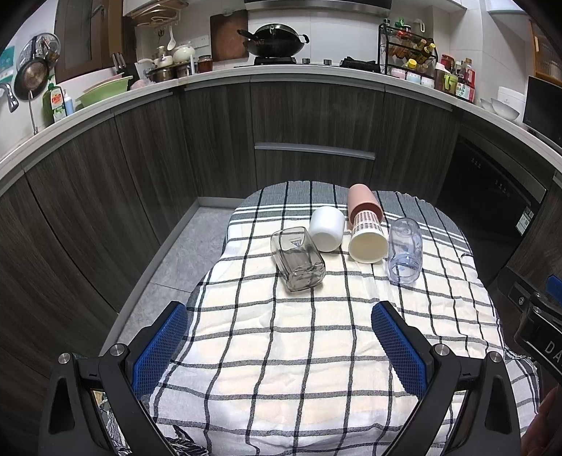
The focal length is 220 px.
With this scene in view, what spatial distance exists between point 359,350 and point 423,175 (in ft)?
3.421

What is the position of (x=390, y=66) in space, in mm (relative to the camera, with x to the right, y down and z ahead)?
(614, -922, 900)

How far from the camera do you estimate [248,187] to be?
1.220 metres

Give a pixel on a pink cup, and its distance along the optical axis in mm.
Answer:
(362, 200), 434 mm

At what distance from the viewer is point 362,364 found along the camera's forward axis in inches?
9.77

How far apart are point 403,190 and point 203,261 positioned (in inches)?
43.23

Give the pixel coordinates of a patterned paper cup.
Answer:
[367,237]

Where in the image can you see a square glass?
[297, 259]

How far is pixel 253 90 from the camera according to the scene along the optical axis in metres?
0.871

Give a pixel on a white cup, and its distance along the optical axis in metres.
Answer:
(327, 228), 0.382 metres

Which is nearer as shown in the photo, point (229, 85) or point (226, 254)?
point (226, 254)

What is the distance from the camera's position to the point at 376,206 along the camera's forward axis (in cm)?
42.9

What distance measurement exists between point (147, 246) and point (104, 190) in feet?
1.192

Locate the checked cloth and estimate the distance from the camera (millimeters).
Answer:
[300,356], 264 millimeters

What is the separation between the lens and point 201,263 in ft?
3.408

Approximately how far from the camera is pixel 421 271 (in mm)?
372

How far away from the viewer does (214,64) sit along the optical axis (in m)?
1.209

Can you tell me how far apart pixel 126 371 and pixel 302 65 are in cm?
102.3

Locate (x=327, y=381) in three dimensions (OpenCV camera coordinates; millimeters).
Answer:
(61, 197, 234)

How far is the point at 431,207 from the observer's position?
54.2 cm

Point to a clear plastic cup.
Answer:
(404,250)

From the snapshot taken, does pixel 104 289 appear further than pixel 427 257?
Yes

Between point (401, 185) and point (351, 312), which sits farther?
point (401, 185)
